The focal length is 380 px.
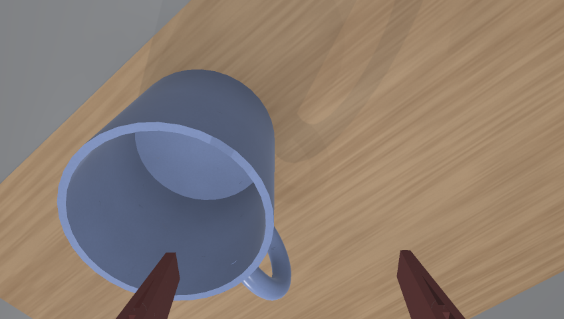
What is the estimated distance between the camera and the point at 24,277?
25.0cm

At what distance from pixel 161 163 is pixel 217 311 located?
0.120m

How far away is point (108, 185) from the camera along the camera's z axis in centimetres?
17.1

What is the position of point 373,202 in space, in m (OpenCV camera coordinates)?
(0.055, 0.026, 0.228)

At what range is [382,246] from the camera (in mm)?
242

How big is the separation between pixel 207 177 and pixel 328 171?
0.069m

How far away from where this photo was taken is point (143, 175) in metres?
0.205

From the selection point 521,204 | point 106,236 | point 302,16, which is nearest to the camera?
point 106,236

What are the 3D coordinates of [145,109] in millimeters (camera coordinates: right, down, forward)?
(-49, -18, 136)

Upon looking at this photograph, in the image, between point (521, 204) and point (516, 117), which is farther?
point (521, 204)

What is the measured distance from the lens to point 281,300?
0.262 m

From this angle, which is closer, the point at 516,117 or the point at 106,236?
the point at 106,236

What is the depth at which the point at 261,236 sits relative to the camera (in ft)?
0.498

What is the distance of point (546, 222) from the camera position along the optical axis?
23.6 centimetres

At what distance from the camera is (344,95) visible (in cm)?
19.9

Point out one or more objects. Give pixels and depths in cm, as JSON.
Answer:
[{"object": "mug", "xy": [180, 190], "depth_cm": 21.8}]

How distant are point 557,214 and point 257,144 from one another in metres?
0.202
